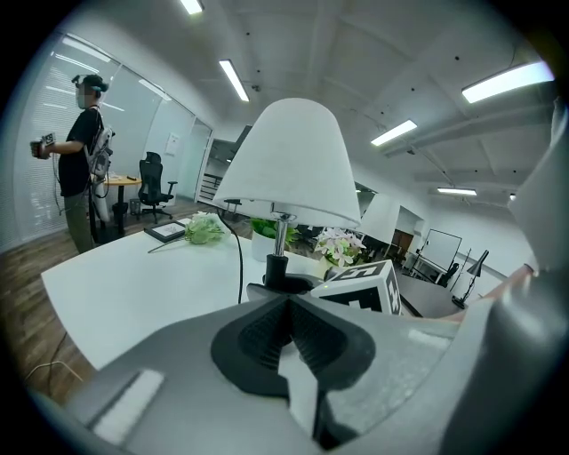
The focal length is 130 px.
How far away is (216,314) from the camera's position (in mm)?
69

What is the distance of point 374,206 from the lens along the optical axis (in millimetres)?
454

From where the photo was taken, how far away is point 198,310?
0.192 metres

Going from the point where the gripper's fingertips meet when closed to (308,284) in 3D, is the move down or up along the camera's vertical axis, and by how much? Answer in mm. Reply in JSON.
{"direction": "down", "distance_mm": 27}

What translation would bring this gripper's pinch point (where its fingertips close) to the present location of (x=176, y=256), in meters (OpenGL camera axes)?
(-0.297, -0.019, -0.185)

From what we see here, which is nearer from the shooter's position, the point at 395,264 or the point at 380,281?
the point at 380,281

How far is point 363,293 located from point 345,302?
0.64 inches

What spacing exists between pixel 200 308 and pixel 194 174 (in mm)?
4305

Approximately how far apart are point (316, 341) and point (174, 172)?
152.80 inches

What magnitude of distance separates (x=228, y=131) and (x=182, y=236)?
4052mm

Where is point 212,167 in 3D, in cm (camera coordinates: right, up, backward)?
(-235.0, 196.8, -375.5)

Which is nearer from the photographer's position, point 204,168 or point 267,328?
point 267,328

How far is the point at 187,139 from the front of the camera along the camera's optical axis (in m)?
2.440

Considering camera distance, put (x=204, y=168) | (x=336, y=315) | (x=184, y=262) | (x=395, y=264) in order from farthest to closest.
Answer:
1. (x=395, y=264)
2. (x=204, y=168)
3. (x=184, y=262)
4. (x=336, y=315)

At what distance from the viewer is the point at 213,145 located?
349.8cm

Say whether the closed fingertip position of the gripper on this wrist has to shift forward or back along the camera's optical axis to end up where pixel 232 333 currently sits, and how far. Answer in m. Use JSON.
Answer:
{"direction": "back", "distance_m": 0.057}

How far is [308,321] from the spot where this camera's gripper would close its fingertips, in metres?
0.033

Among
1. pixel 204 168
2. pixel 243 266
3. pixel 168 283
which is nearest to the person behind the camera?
pixel 168 283

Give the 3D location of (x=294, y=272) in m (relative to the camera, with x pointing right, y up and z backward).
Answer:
(0.031, -0.148, -0.444)

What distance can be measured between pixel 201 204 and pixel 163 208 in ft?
4.226

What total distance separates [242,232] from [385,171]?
4.143m

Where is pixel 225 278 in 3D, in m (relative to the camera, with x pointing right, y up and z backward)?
(-0.147, -0.121, -0.301)

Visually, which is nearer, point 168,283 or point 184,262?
point 168,283

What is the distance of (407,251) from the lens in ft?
13.391

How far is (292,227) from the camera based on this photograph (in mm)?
457

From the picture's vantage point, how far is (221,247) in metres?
0.432

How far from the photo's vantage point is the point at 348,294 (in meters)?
0.095
